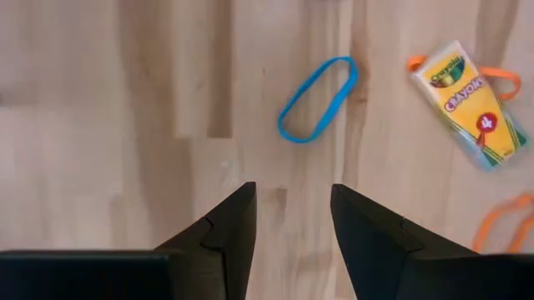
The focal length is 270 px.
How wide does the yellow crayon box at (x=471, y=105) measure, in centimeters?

Close to 3.7 centimeters.

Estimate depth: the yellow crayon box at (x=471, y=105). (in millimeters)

Approximately 193 millimeters.

